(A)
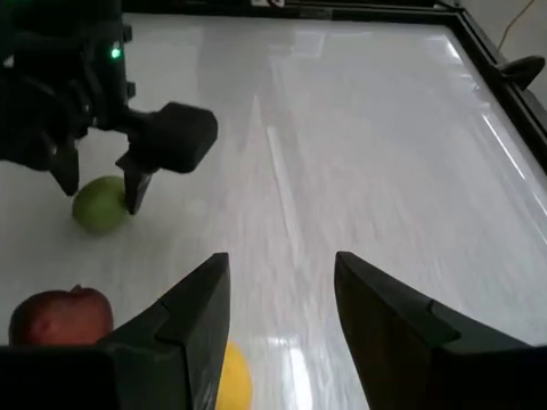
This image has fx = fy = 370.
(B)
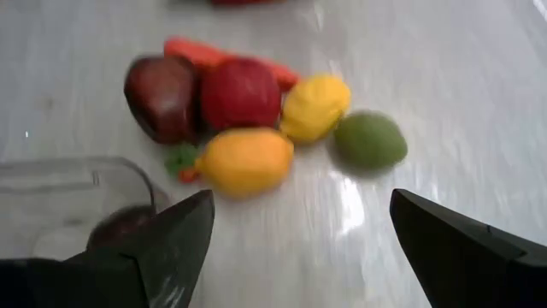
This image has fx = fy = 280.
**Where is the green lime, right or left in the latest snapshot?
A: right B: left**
A

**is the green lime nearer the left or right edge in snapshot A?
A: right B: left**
B

